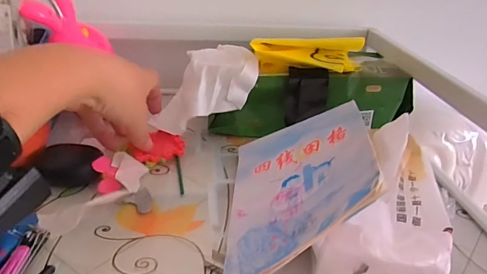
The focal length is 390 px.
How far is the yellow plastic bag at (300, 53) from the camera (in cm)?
42.1
